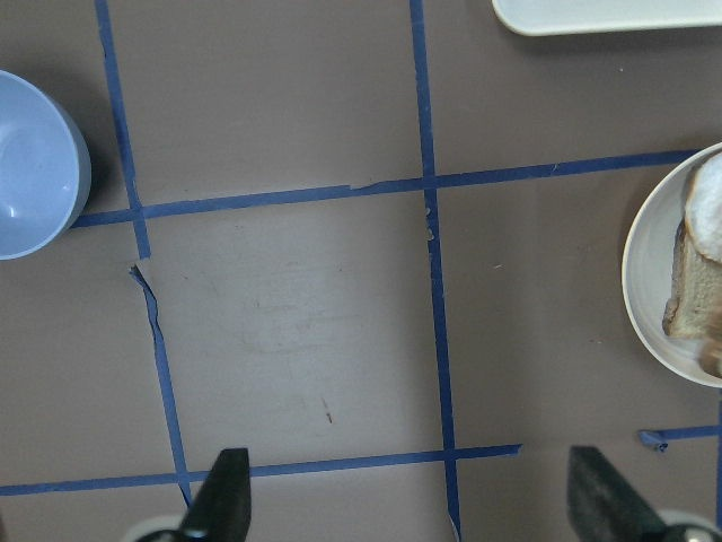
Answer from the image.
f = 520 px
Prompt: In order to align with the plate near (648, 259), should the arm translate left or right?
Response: Right

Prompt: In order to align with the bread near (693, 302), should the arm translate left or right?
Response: Right

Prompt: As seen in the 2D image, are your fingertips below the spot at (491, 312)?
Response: Yes

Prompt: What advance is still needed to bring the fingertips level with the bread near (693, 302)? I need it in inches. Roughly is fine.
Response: 10 inches

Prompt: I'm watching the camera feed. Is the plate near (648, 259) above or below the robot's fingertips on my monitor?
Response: Above

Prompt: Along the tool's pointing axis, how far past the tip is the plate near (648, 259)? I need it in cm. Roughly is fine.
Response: 27 centimetres

